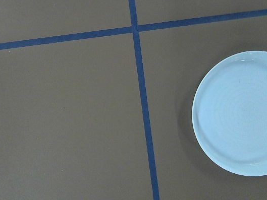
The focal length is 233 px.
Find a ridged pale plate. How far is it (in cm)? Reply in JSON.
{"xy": [234, 115], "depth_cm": 35.5}
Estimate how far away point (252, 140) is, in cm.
35.4
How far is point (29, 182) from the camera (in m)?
0.377
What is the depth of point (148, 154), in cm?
36.8
